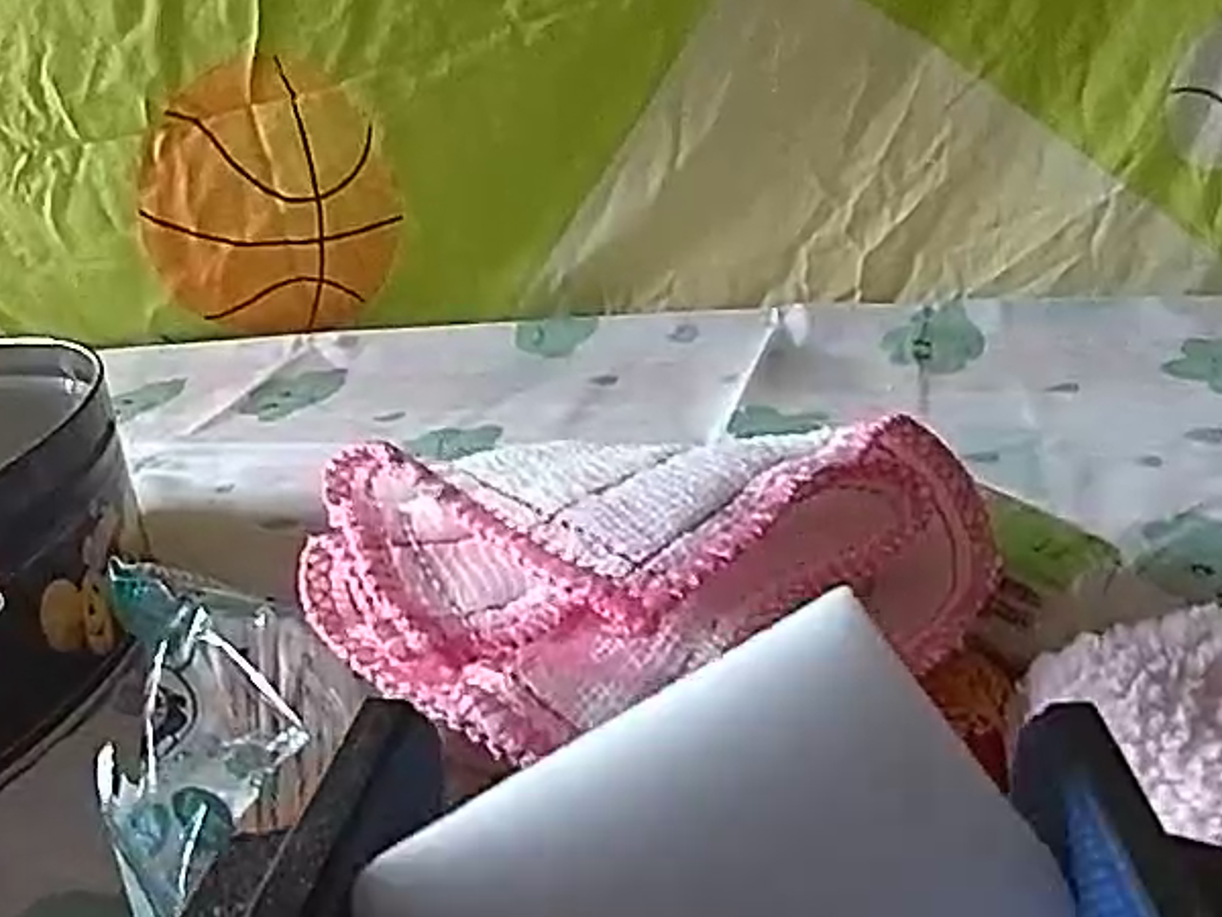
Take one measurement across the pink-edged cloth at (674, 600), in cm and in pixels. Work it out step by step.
True size ≈ 13.2 cm
Edges: (308, 622), (999, 581)
Size in pixels = sqrt((999 - 308)^2 + (622 - 581)^2) = 692 px
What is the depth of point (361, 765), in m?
0.10
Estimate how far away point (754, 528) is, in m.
0.21
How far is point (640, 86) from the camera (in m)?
0.55
